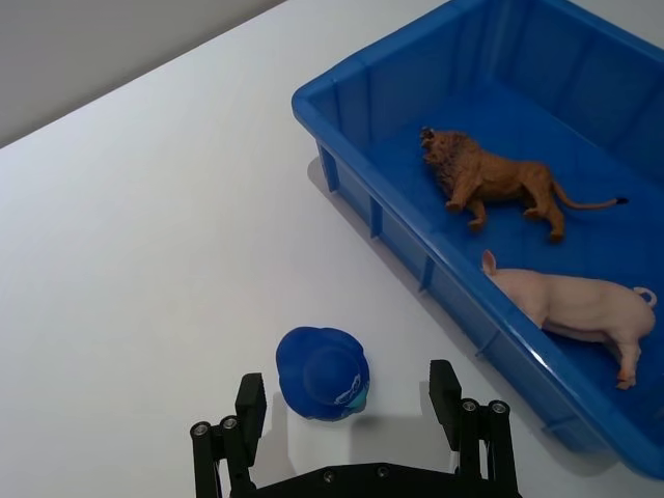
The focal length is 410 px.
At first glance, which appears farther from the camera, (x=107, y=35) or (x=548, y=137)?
(x=107, y=35)

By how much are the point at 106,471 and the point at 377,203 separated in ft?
0.623

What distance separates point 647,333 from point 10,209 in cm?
38.7

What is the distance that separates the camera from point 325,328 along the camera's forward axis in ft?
0.691

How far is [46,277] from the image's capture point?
254 mm

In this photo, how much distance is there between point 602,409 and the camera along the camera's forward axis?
0.134 m

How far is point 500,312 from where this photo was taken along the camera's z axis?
154mm

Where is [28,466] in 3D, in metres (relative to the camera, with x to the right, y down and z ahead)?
(-0.153, 0.112, 0.204)

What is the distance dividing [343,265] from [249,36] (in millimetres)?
239

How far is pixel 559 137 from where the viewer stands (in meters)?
0.273

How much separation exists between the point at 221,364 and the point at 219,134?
17.0 cm

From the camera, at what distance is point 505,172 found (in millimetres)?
231

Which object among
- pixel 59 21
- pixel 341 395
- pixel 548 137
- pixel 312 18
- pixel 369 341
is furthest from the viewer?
pixel 312 18

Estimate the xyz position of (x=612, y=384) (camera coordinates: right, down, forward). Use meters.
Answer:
(0.138, 0.070, 0.200)

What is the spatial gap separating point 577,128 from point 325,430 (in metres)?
0.247

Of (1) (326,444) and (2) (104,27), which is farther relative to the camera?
(2) (104,27)

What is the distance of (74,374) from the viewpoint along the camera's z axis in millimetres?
225

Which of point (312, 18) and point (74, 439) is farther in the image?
point (312, 18)

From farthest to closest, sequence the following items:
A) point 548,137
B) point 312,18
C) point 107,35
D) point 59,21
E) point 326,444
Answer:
point 312,18, point 107,35, point 59,21, point 548,137, point 326,444

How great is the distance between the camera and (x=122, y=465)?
0.201 meters

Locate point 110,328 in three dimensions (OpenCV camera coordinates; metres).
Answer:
(-0.130, 0.050, 0.236)

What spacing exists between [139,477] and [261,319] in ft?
0.317

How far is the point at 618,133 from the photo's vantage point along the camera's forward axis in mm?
248
